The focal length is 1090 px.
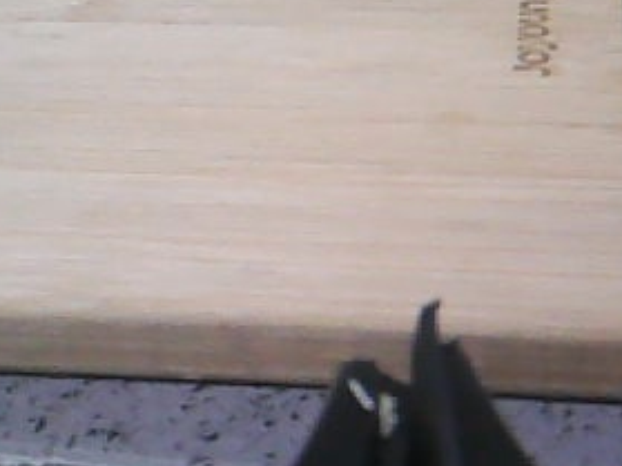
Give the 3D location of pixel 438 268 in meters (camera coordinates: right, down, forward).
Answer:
(0.023, 0.006, 0.200)

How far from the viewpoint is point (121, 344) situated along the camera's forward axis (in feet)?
0.66

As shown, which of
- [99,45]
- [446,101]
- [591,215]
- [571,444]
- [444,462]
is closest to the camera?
[444,462]

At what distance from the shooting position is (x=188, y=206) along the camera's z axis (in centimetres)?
22.0

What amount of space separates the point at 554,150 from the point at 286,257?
0.204 feet

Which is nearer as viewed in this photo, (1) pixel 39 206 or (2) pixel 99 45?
(1) pixel 39 206

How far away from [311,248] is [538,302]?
0.144ft

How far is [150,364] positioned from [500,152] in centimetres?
8.2

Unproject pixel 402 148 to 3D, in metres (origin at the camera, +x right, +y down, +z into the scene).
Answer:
(0.019, -0.018, 0.230)

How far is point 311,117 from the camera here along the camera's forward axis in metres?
0.24

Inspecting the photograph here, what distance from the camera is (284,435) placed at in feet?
0.62

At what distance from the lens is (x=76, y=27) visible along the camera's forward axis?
285 mm

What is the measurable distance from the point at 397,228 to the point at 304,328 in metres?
0.03

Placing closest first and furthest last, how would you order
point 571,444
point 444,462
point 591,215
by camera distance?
point 444,462
point 571,444
point 591,215

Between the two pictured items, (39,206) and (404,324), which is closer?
(404,324)

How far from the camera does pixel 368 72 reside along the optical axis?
0.26 m

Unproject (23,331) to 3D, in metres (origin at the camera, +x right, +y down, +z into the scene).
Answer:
(-0.051, 0.017, 0.203)

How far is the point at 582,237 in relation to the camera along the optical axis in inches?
7.98

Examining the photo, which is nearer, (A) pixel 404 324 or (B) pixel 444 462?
(B) pixel 444 462

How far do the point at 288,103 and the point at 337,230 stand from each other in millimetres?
49

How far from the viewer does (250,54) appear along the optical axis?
0.27 meters

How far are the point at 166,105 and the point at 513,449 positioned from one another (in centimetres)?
17.3

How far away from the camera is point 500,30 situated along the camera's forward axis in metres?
0.27
